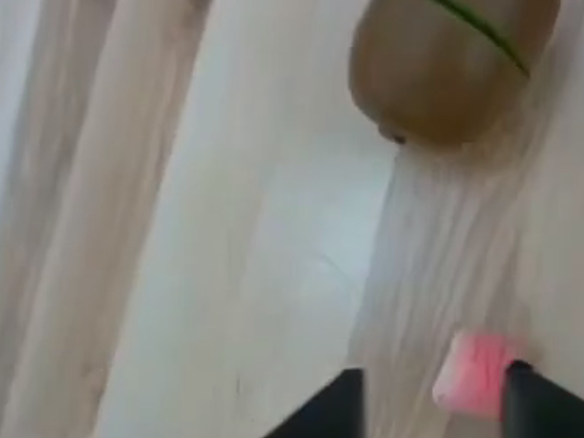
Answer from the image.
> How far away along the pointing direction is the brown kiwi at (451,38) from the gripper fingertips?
The remaining forward travel before the fingers are even with the brown kiwi at (451,38) is 62 millimeters.
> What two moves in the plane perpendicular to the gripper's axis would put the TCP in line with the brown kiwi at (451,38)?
To line the gripper up with the brown kiwi at (451,38) in its own frame, it should move 9 millimeters right and 65 millimeters up.
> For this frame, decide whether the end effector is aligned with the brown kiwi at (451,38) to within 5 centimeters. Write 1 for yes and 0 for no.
0
